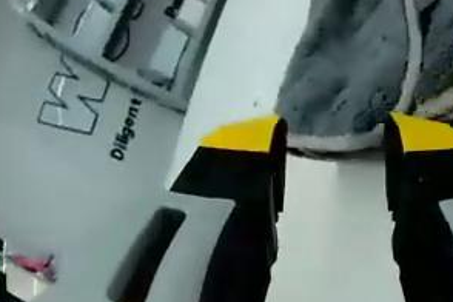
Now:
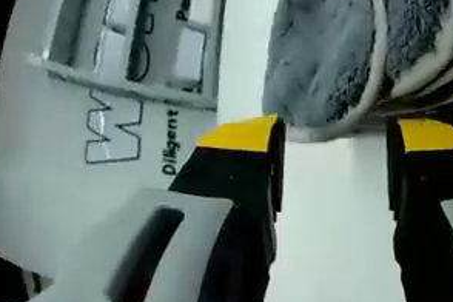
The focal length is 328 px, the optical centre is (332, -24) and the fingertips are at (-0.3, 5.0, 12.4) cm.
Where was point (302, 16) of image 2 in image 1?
[335, 40]
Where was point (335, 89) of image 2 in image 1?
[368, 106]
